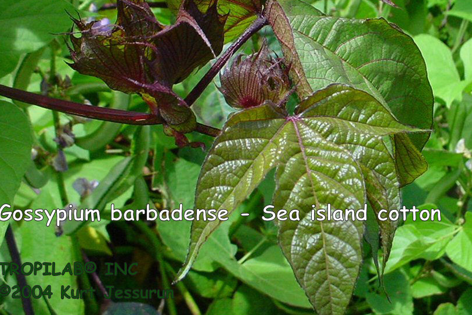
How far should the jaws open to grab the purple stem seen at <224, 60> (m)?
0.004m

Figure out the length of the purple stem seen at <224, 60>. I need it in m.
0.048m

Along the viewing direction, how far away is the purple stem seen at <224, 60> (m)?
0.343m

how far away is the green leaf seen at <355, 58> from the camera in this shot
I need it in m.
0.364m

